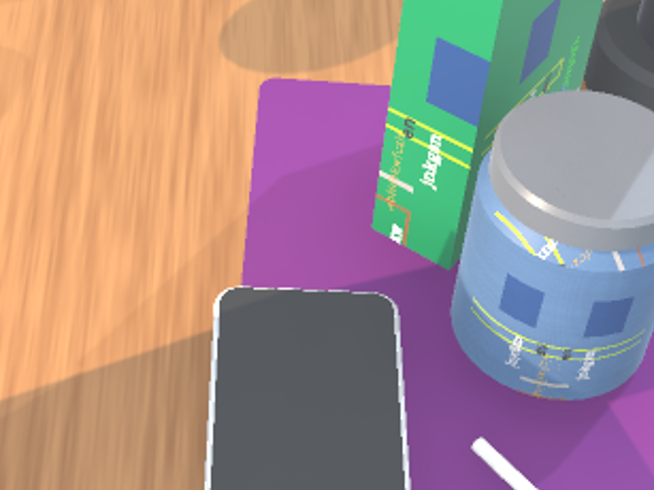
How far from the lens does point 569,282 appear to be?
1.665 feet

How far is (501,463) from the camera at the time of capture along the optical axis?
0.53 m

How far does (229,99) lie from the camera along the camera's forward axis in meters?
0.67

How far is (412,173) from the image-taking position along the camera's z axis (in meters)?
0.58

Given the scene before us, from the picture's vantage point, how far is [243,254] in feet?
1.97

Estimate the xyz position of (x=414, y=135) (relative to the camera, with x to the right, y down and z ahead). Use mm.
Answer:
(34, -43, 567)

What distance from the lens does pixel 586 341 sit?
1.736 ft

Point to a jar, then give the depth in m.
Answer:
(571, 243), 0.499 m

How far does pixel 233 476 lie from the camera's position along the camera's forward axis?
1.692 ft

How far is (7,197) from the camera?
61.3 centimetres
